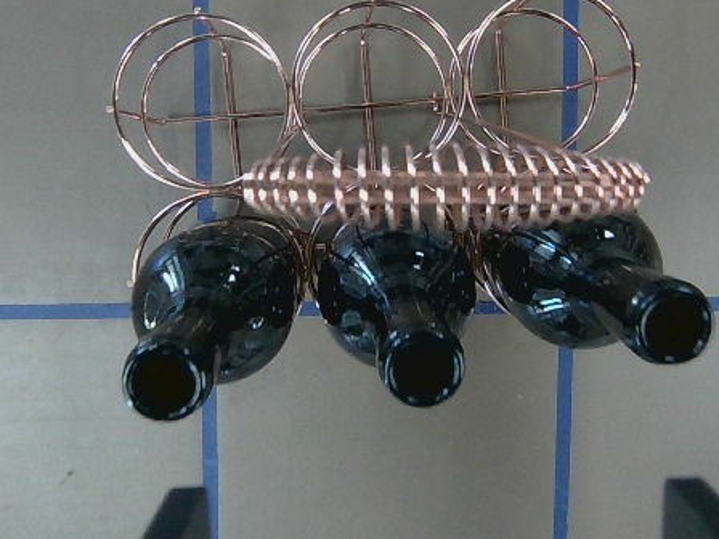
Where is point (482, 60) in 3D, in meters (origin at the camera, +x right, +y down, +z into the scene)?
(0.080, -0.136, 0.471)

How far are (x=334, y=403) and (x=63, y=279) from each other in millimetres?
195

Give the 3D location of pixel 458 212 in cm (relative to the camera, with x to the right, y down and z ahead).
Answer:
(2.3, -1.3, 16.9)

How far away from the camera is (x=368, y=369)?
0.502 meters

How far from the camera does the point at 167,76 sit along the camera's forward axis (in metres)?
0.471

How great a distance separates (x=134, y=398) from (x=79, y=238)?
277 mm

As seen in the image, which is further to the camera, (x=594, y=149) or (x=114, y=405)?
(x=114, y=405)

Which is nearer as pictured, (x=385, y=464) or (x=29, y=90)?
(x=29, y=90)

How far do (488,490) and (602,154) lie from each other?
240 millimetres

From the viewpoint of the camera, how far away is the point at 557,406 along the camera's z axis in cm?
50.8

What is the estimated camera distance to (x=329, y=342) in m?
0.498

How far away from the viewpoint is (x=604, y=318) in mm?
274

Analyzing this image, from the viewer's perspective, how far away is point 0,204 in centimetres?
48.1

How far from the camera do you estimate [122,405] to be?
1.648ft

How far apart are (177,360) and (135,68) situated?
295 millimetres

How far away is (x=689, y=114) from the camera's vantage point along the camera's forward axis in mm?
480

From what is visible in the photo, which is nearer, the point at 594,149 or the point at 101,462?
the point at 594,149

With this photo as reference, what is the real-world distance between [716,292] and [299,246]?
303mm

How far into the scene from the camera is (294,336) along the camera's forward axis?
49.7cm

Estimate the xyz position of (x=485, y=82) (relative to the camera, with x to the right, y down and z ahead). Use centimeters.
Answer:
(8.2, -12.2, 47.4)

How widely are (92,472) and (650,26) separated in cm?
47.3
